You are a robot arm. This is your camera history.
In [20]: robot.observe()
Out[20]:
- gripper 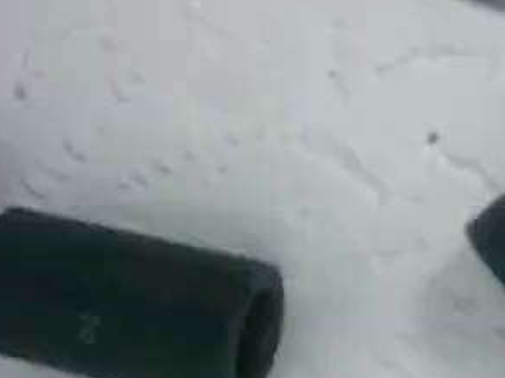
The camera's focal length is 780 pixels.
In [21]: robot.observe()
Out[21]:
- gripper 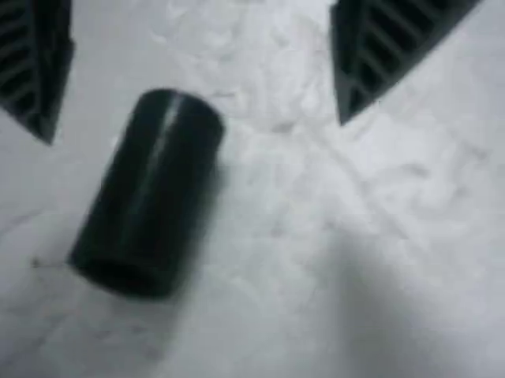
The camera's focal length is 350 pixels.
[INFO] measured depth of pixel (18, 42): 3.6 in
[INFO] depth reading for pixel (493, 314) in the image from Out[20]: 7.5 in
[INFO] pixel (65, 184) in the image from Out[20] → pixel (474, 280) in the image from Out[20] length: 4.1 in
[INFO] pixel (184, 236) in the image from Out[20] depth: 7.9 in
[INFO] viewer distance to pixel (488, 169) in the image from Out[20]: 7.4 in
